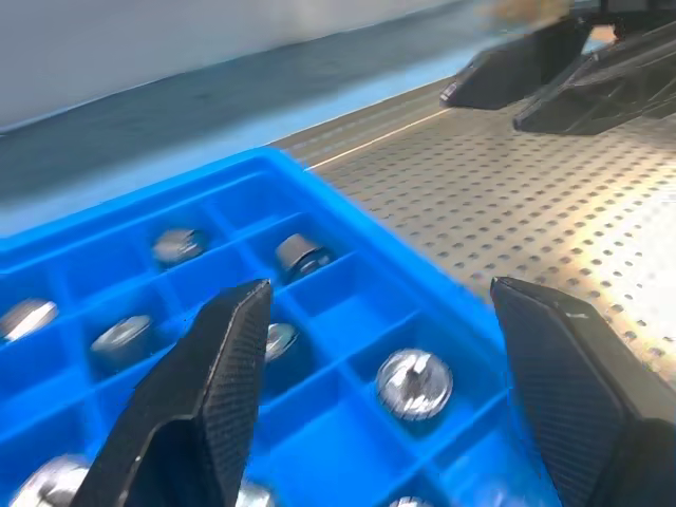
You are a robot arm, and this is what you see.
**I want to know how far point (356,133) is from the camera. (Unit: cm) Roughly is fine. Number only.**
42

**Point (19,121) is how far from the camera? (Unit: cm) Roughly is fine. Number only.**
48

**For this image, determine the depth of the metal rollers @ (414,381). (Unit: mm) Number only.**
192

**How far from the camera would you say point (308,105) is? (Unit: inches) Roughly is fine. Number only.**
20

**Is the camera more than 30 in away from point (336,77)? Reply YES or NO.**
NO

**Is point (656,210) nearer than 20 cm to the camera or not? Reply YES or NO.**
NO

